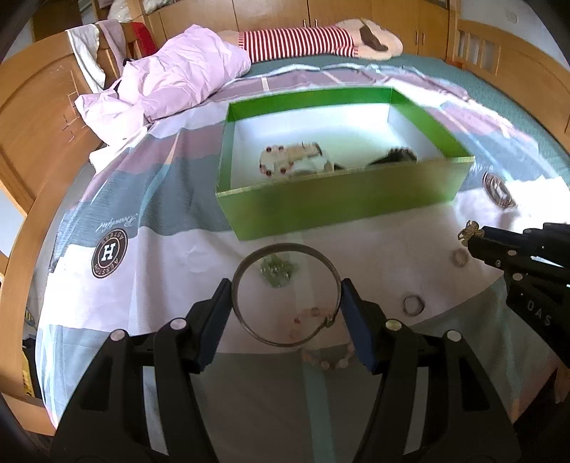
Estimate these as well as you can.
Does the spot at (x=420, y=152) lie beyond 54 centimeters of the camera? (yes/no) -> no
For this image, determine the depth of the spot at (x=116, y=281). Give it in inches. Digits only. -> 8
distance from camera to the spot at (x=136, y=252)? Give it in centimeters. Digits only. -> 21
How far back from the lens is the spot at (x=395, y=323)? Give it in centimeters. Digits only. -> 7
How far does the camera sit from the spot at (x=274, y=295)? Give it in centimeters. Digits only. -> 19
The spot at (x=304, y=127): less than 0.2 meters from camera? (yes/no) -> no
